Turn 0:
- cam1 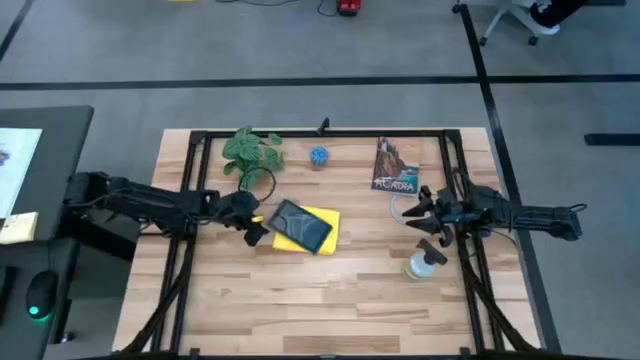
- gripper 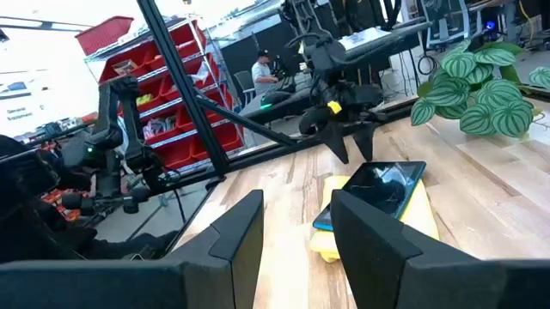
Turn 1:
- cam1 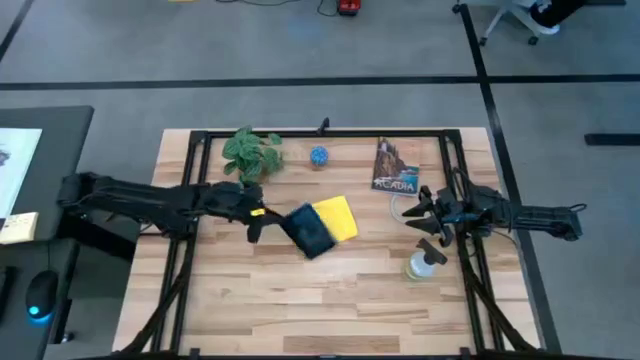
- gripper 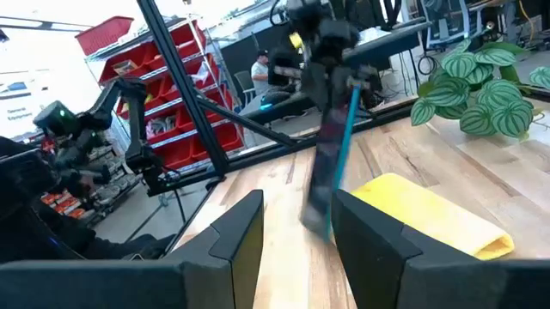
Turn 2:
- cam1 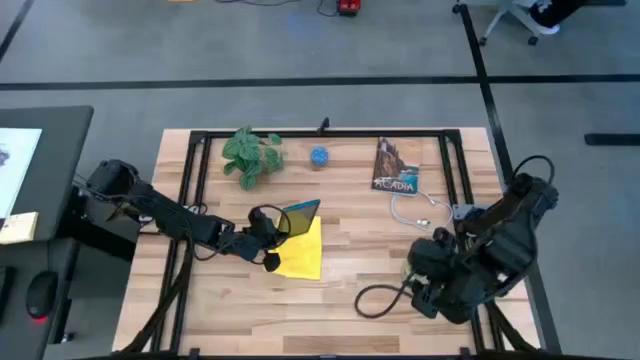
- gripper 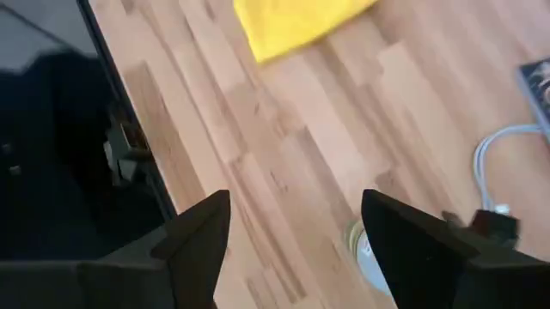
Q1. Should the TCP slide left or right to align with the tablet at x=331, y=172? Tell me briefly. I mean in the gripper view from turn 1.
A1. Should be right.

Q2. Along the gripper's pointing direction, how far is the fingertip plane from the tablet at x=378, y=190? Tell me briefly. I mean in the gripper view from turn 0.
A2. 27.9 cm along the approach axis.

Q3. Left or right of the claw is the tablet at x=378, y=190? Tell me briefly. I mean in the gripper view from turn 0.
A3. Right, judging by the image.

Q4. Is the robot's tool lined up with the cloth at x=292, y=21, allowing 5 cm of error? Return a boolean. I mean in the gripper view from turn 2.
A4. false

